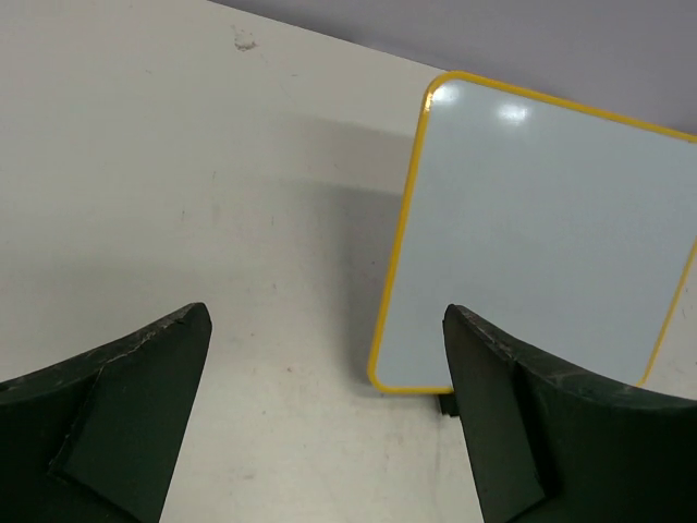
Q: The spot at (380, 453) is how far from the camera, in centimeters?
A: about 39.9 centimeters
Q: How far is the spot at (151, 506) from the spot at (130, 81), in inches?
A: about 18.2 inches
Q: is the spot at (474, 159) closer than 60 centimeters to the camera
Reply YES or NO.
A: YES
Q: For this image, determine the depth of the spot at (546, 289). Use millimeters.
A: about 414 millimeters
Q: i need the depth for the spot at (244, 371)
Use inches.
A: about 15.2 inches
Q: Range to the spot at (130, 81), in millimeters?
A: about 449 millimeters
